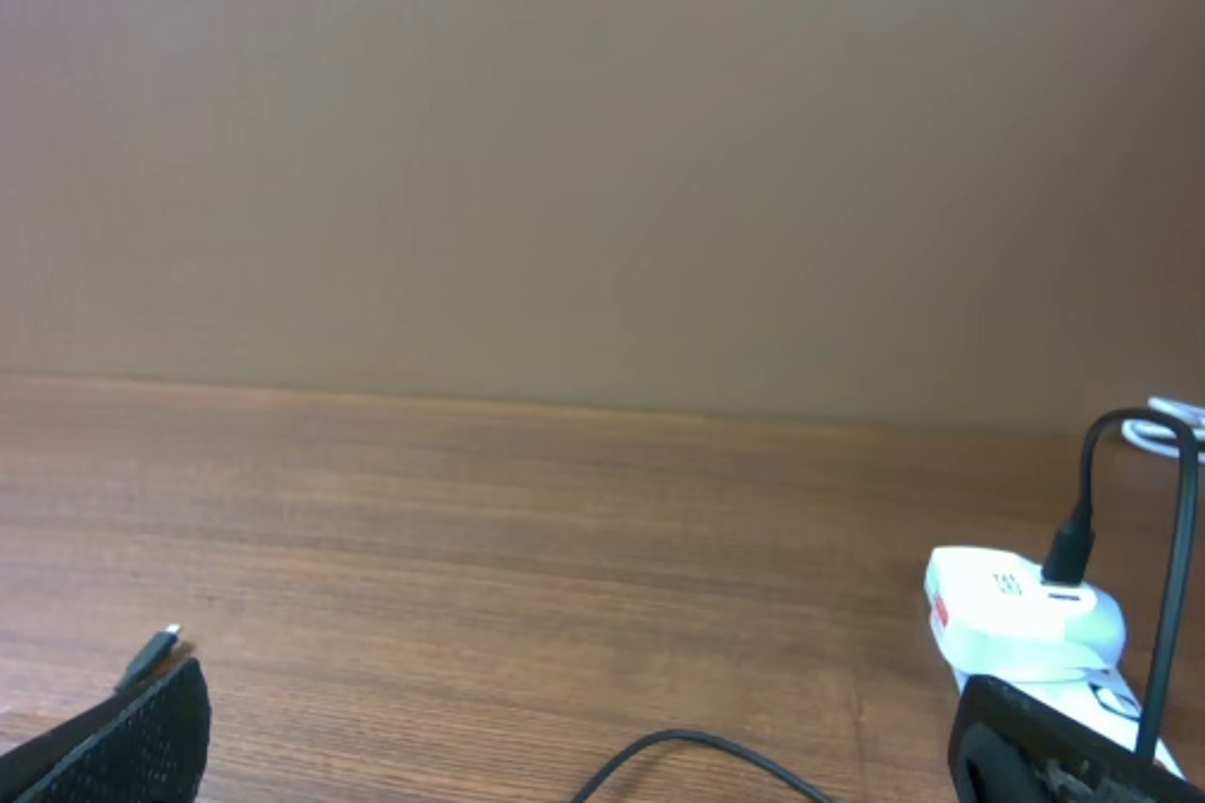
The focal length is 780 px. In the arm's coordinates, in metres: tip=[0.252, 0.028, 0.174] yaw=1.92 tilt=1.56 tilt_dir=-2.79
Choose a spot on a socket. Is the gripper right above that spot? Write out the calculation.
Socket: at (1027, 606)
Where the gripper would land: below the picture
Gap right in the picture ≈ 0.181 m
Gap up in the picture ≈ 0.184 m
Picture right, in the arm's axes = (cos(yaw), sin(yaw)) = (cos(1.92), sin(1.92)) = (-0.342, 0.940)
Picture up, in the arm's axes = (-sin(yaw), cos(yaw)) = (-0.940, -0.342)
Move = gap right × picture right + gap up × picture up = 0.181 × (-0.342, 0.940) + 0.184 × (-0.940, -0.342) = (-0.235, 0.107) m
Target = tip + move = (0.252, 0.028) + (-0.235, 0.107) = (0.017, 0.135) m
Length of the move = √((-0.235)² + 0.107²) = 0.258 m
Lined up (within 0.02 m)? 0.258 ≥ 0.02, so no
